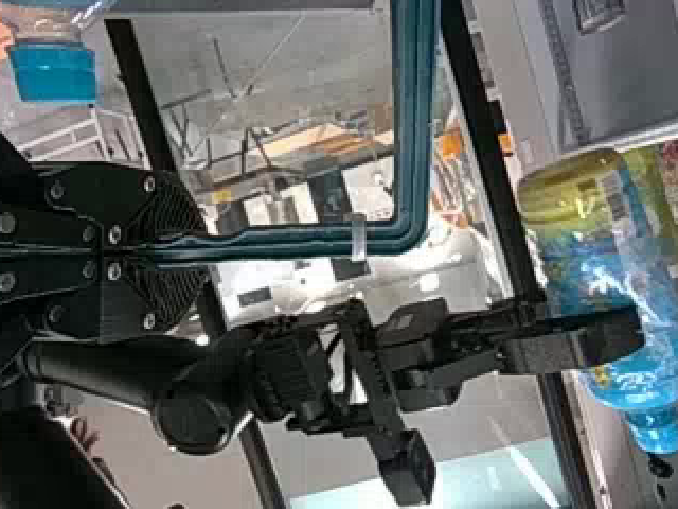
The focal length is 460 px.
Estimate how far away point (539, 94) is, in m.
0.705
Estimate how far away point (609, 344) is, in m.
0.270
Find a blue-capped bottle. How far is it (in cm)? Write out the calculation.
Pixel: (602, 266)
Edges: (562, 161), (669, 451)
Span in pixels = sqrt((669 - 562)**2 + (451 - 161)**2) = 309 px
Actual span ~ 20.8 cm
Distance from the camera = focal length * actual span / span in pixels = 460 * 20.8 / 309 = 31.0 cm
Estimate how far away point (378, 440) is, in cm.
37.1
